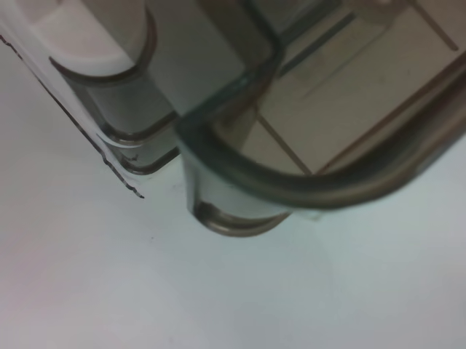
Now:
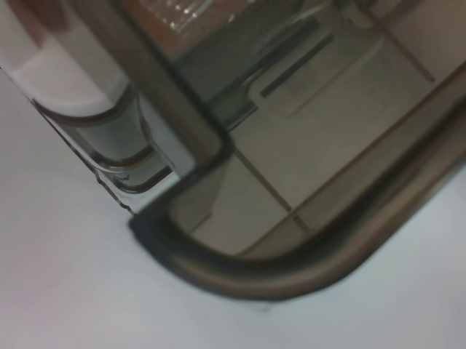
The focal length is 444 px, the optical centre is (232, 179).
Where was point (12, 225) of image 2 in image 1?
[15, 202]
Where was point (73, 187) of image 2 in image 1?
[78, 167]
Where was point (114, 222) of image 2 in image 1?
[119, 203]
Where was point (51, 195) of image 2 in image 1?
[56, 174]
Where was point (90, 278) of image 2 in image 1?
[93, 259]
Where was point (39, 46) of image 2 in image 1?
[60, 1]
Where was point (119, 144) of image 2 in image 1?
[131, 113]
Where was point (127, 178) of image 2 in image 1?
[135, 158]
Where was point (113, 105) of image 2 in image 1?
[133, 64]
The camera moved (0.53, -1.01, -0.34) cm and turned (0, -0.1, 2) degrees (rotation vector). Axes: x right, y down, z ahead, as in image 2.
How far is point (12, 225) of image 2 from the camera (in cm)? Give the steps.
Same point in image 1: (15, 202)
Lens distortion: small
Corrected for the turn = (15, 202) rotated by (0, 0.1, -2) degrees = (17, 210)
Disparity in y = 210 − 225 = -15 px
Pixels from centre = 210 − 179 = 31 px
Depth = (focal length × move down − pixels from centre × move ahead) ÷ disparity = (444 × (-1.01) − 31 × (-0.34)) ÷ (-15) = (-448.44 − (-10.54)) ÷ (-15) = -437.9 ÷ (-15) = 29.2 cm
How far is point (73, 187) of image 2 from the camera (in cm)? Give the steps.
Same point in image 1: (78, 167)
Lens distortion: small
Corrected for the turn = (78, 167) rotated by (0, 0.1, -2) degrees = (79, 172)
Disparity in y = 172 − 187 = -15 px
Pixels from centre = 172 − 179 = -7 px
Depth = (focal length × move down − pixels from centre × move ahead) ÷ disparity = (444 × (-1.01) − (-7) × (-0.34)) ÷ (-15) = (-448.44 − 2.38) ÷ (-15) = -450.82 ÷ (-15) = 30.1 cm
